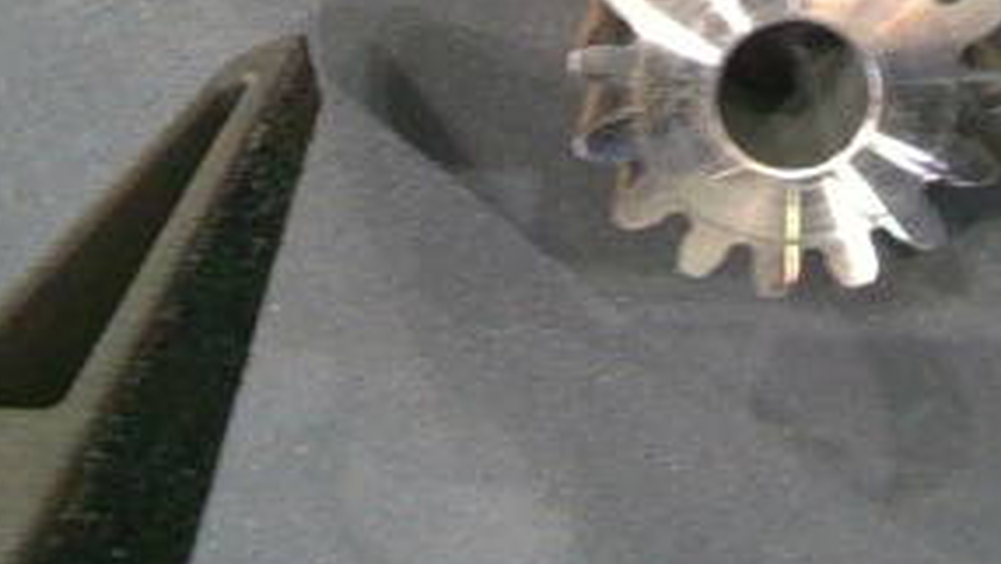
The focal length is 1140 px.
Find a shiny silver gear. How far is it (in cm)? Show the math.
Location: (789, 82)
Endpoints: (568, 68), (962, 98)
Span in pixels = sqrt((962 - 568)^2 + (98 - 68)^2) = 395 px
Real span: about 4.0 cm
Depth = focal length * real span / span in pixels = 1140 * 4.0 / 395 = 11.5 cm
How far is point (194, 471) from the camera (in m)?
0.091
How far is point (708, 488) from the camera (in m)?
0.152
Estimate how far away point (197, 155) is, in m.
0.103
